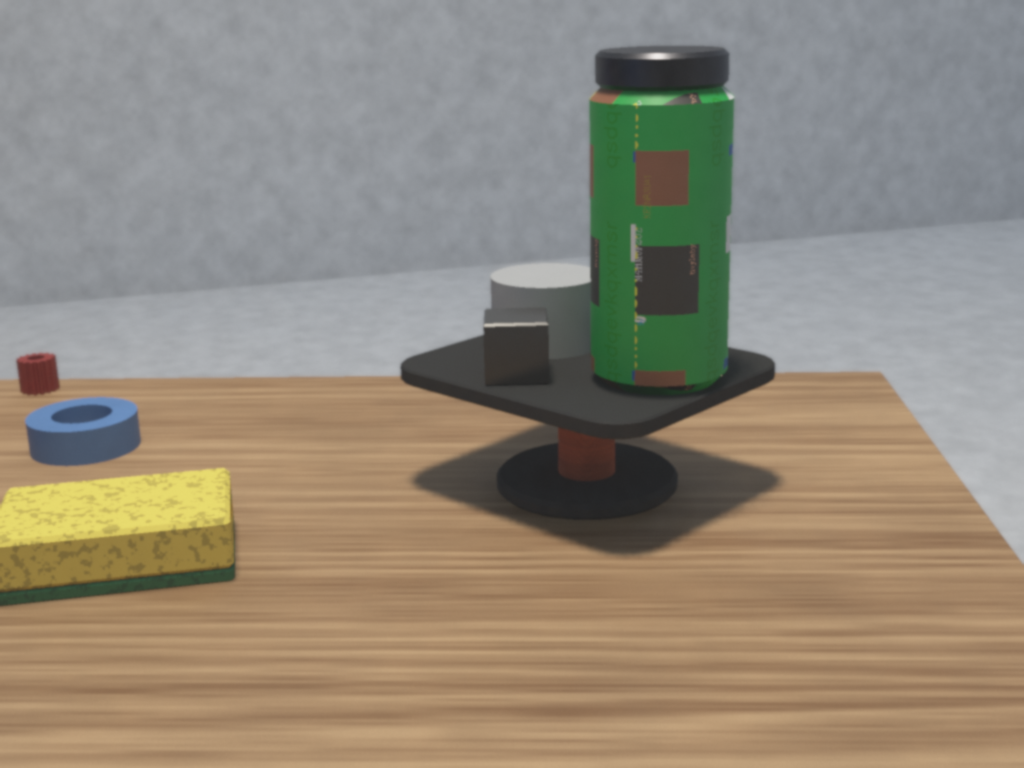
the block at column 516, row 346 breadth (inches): 1.1
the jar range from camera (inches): 21.7
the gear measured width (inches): 0.9
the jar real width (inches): 2.3
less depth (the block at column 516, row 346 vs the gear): block
